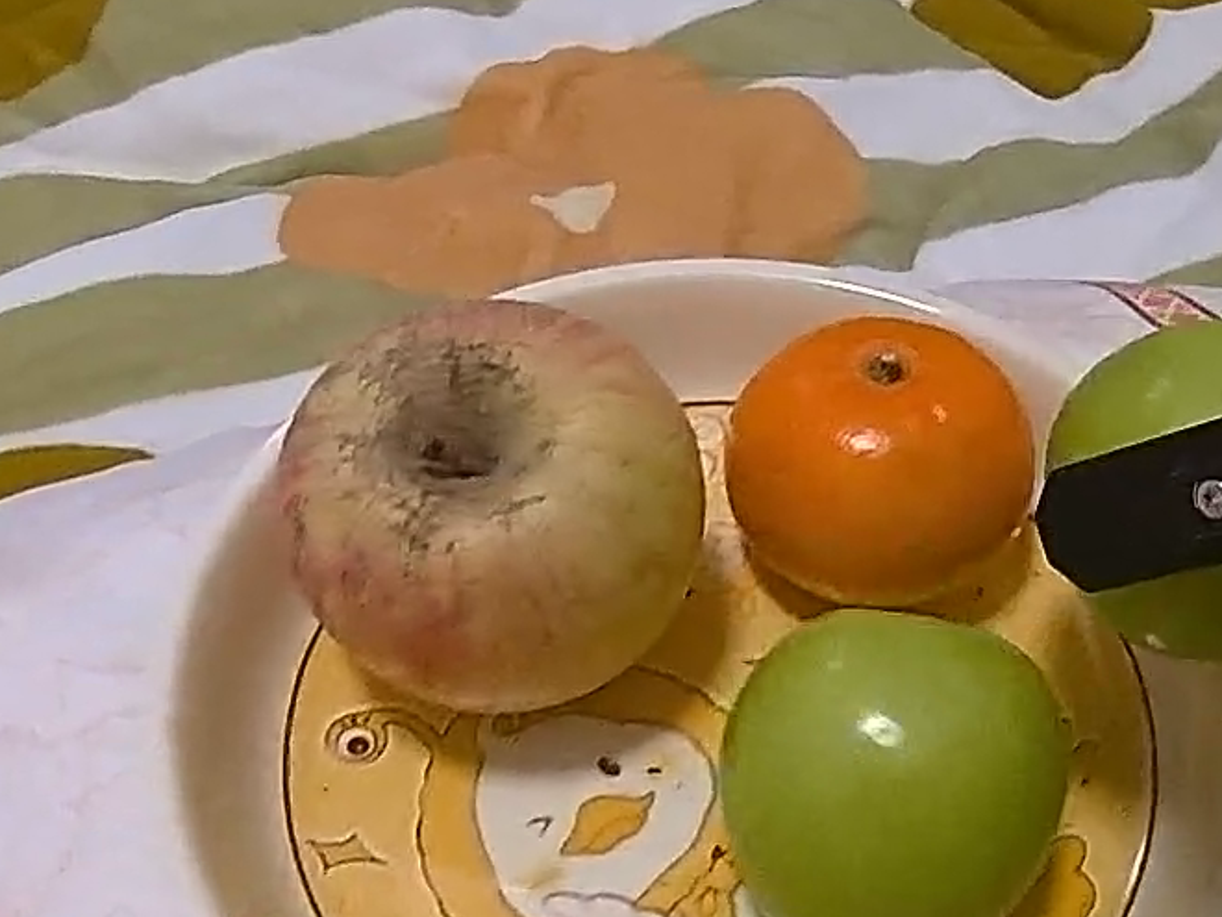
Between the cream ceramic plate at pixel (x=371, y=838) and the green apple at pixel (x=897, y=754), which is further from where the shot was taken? the cream ceramic plate
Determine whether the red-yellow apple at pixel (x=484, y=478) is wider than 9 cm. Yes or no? no
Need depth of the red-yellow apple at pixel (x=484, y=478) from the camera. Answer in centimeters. 21.9 cm
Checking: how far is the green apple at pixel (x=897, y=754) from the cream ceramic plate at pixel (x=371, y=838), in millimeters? 100 mm
